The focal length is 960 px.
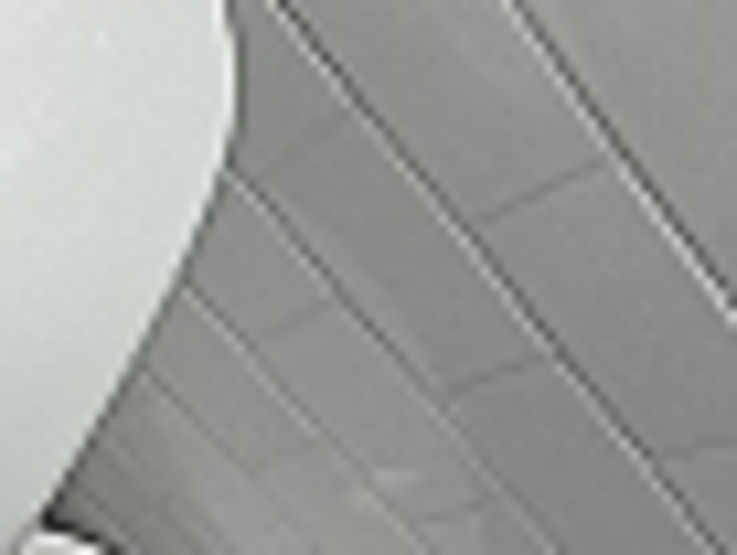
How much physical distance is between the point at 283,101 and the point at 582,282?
0.153 m

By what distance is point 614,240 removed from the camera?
42.2cm

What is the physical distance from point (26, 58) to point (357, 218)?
0.223 m

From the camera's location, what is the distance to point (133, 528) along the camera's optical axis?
2.206 feet

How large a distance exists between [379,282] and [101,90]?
0.744 ft

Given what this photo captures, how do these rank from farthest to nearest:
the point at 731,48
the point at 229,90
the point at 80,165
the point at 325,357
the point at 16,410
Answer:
1. the point at 325,357
2. the point at 731,48
3. the point at 229,90
4. the point at 80,165
5. the point at 16,410

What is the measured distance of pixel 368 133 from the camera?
0.428 metres

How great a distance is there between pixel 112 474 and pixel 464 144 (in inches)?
14.43

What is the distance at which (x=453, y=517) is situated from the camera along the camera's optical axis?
1.813 ft

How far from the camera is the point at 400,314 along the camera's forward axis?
0.480 m

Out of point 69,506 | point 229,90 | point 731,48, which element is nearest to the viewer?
point 229,90

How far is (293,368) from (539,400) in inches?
5.15

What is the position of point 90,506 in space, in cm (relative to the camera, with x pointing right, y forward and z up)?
(-20.3, 67.3, -16.8)

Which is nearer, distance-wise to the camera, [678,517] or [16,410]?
[16,410]

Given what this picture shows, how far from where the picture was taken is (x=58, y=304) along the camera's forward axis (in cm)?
23.3

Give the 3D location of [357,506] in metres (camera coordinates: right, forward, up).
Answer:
(-0.007, 0.575, -0.139)

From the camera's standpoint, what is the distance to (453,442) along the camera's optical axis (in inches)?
20.41

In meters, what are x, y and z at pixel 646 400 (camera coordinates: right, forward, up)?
(0.127, 0.464, -0.058)

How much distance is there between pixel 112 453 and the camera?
0.625m

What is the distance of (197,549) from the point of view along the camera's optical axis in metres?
0.661

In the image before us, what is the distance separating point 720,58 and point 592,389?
6.60 inches

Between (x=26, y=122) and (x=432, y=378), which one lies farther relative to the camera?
(x=432, y=378)

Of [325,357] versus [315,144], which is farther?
[325,357]
